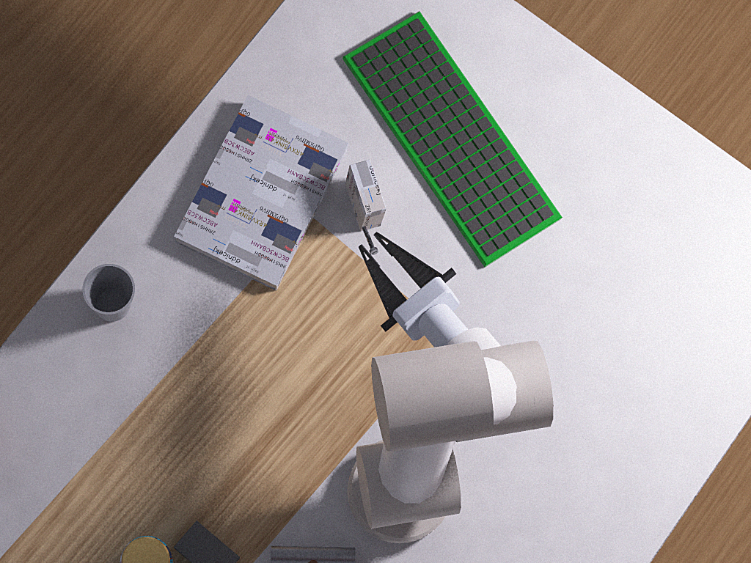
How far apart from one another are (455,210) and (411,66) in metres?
0.216

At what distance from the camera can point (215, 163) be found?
8.248ft

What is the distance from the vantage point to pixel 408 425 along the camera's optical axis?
1972 mm

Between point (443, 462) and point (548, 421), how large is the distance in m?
0.136

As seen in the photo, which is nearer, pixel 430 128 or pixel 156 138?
pixel 430 128

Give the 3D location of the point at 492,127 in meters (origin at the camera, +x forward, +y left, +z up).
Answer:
(2.573, -0.163, 0.214)

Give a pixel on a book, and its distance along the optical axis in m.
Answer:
(261,193), 2.510 m

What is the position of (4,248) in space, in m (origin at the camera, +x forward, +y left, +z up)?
(3.286, 0.660, 0.059)

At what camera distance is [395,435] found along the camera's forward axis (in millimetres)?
1977

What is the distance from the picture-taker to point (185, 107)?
3.375 m

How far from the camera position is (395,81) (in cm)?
257.7

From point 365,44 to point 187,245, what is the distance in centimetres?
38.2

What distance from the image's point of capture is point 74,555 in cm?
240.6

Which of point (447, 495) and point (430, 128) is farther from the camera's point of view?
point (430, 128)

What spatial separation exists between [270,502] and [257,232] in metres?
0.365

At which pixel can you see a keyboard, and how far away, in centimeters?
(452, 138), 256.4 centimeters

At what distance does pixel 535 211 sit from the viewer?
255.3 cm

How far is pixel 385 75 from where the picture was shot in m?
2.577

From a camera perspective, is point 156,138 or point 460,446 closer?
point 460,446
